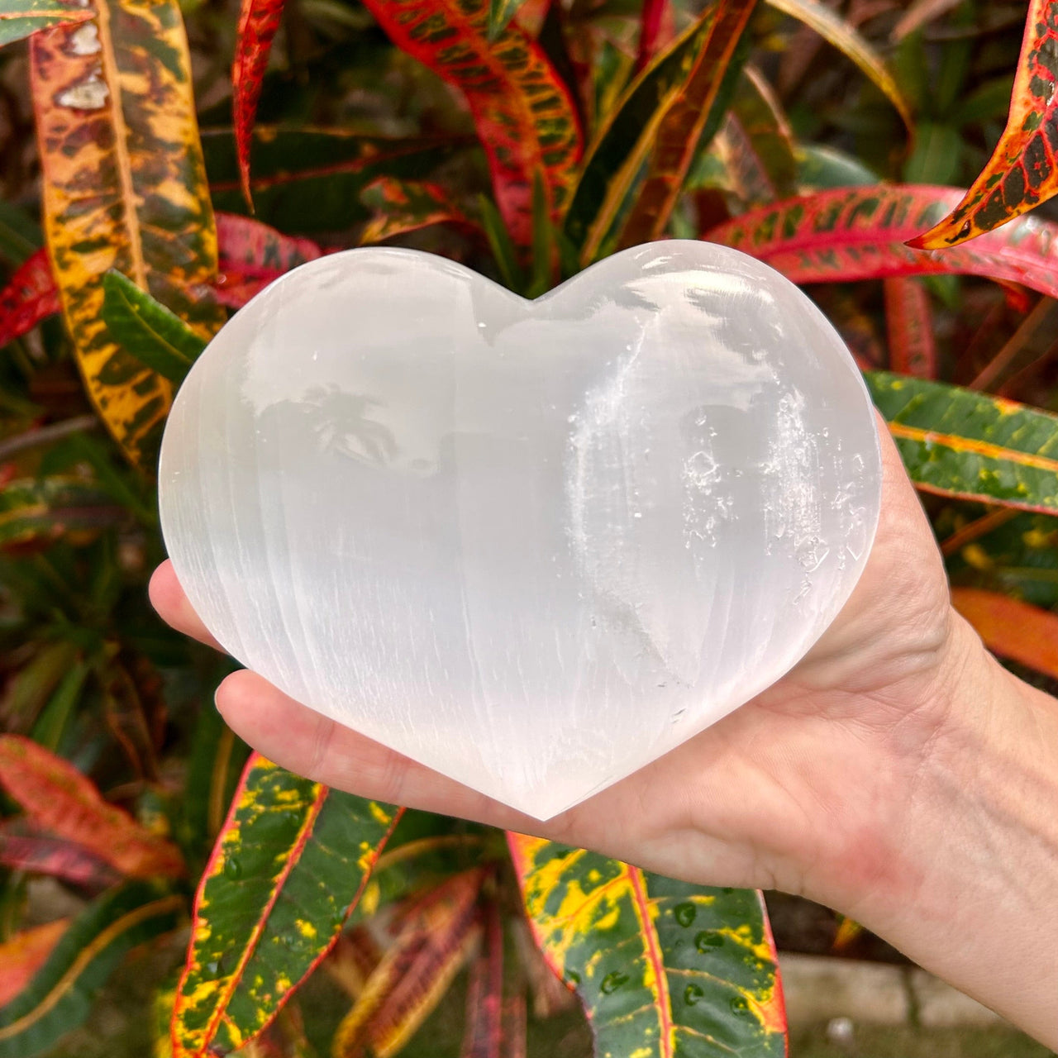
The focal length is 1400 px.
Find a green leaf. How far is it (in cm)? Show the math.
Location: (148, 328)
Opposite edges: (102, 283), (189, 369)
Apparent size = sqrt((189 - 102)^2 + (369 - 283)^2) = 122 px
Actual size ≈ 2.5 cm
Distance = focal length * actual size / apparent size = 1400 * 2.5 / 122 = 28.7 cm
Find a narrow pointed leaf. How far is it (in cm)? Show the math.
Location: (316, 172)
Opposite edges: (211, 182), (475, 144)
Apparent size = sqrt((475 - 211)^2 + (182 - 144)^2) = 267 px
Actual size ≈ 6.9 cm
Distance = focal length * actual size / apparent size = 1400 * 6.9 / 267 = 36.2 cm
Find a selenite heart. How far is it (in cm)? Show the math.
Location: (521, 506)
Opposite edges: (161, 511), (875, 495)
Apparent size = sqrt((875 - 161)^2 + (511 - 495)^2) = 714 px
Actual size ≈ 12.7 cm
Distance = focal length * actual size / apparent size = 1400 * 12.7 / 714 = 24.9 cm
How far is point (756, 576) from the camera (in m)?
0.252
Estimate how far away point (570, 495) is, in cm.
24.3
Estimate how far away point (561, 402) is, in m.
0.242
